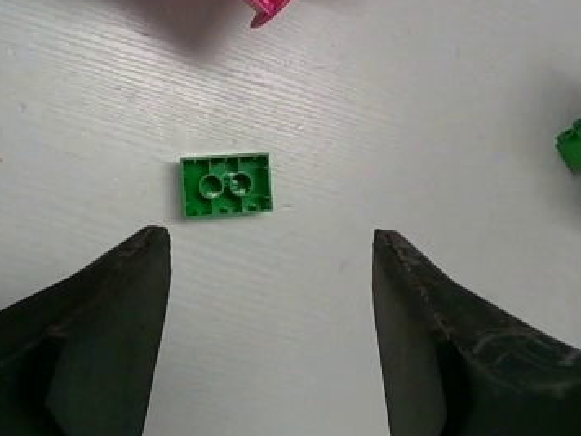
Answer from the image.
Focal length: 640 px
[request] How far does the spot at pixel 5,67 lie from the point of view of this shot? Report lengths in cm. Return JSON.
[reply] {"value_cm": 32.4}
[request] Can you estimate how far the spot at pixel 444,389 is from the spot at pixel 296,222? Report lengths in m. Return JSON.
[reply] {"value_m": 0.298}
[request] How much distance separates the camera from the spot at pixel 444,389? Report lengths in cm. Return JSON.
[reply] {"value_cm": 7.6}
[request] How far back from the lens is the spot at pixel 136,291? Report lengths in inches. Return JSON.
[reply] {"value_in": 4.7}
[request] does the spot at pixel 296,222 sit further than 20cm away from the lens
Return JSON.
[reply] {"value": true}
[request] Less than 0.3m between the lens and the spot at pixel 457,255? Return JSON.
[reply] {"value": false}
